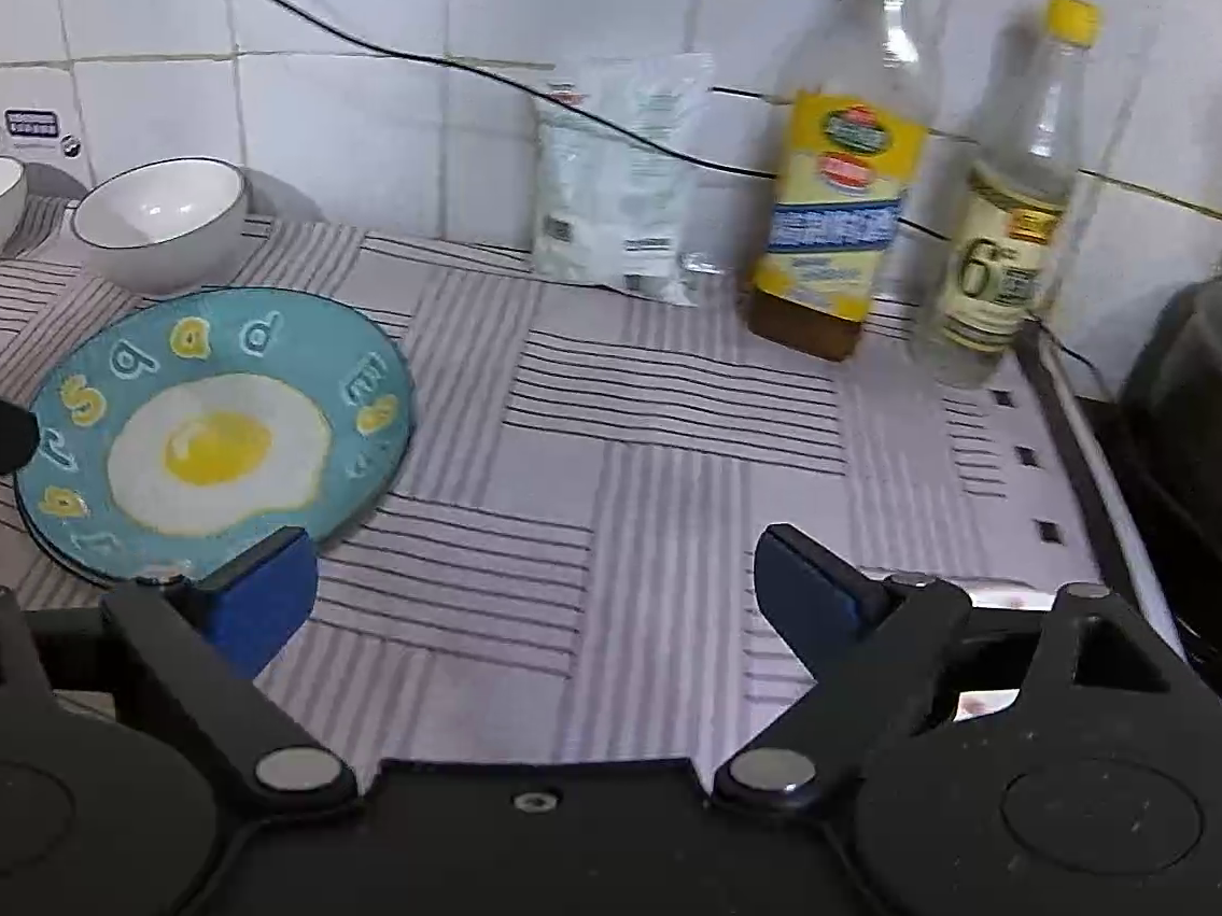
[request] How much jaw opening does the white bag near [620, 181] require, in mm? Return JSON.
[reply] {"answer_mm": 93}
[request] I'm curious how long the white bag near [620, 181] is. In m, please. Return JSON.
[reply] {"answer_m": 0.138}
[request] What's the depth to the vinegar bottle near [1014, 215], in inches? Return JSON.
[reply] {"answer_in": 15.1}
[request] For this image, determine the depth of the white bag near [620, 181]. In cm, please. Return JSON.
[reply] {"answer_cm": 45.5}
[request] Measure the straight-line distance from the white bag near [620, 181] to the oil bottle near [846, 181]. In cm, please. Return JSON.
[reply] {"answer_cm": 12.9}
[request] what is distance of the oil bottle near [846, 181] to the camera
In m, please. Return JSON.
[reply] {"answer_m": 0.404}
